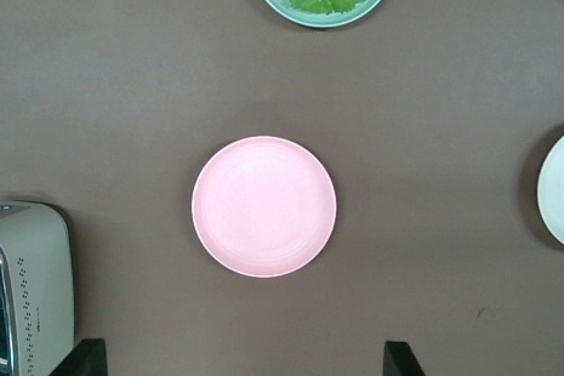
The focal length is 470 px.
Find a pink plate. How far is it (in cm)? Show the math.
Location: (263, 195)
Edges: (192, 206), (335, 206)
Apparent size = 335 - 192 = 143 px
Actual size ~ 19.8 cm
Depth = focal length * actual size / apparent size = 470 * 19.8 / 143 = 65.1 cm
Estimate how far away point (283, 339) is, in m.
0.702
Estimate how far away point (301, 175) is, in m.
0.658
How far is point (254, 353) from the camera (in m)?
0.705
